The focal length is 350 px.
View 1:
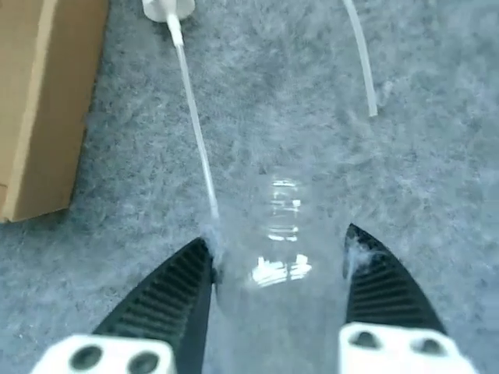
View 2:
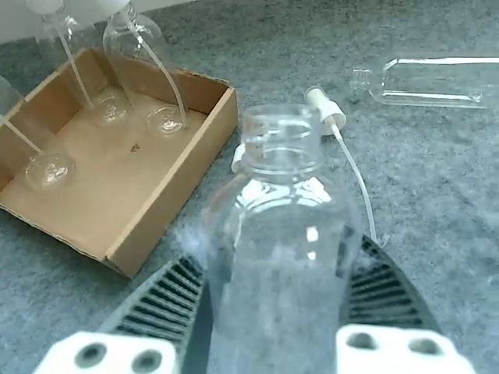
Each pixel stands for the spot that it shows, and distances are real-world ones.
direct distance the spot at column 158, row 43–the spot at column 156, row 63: 1.4 cm
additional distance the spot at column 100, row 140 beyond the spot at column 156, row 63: 5.1 cm
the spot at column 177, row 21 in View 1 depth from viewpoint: 16.3 cm
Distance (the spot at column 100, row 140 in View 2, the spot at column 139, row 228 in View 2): 12.6 cm
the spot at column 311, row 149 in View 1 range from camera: 17.2 cm
